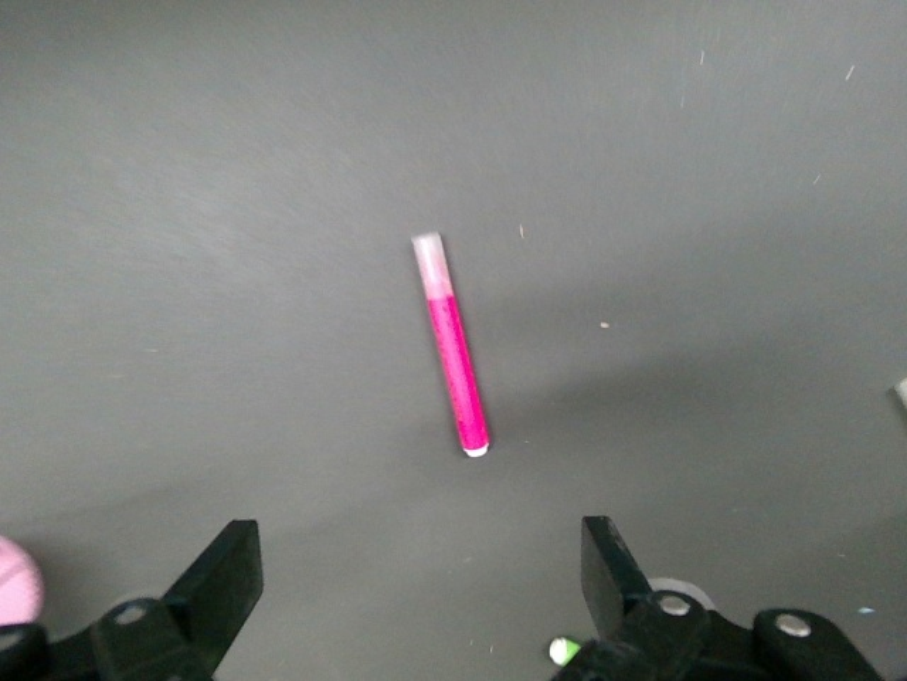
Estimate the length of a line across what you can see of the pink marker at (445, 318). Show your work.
Physical size ≈ 13.4 cm
Opposite edges: (425, 234), (479, 456)
Apparent size = √((479 − 425)² + (456 − 234)²) = 228 px
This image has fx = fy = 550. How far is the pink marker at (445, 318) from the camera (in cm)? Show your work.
Depth = focal length × physical size / apparent size = 550 × 13.4 / 228 = 32.3 cm
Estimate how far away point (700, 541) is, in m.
0.354
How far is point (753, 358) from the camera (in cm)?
33.2
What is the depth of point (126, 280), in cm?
31.3
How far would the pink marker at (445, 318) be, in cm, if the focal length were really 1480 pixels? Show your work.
Depth = focal length × physical size / apparent size = 1480 × 13.4 / 228 = 87.0 cm
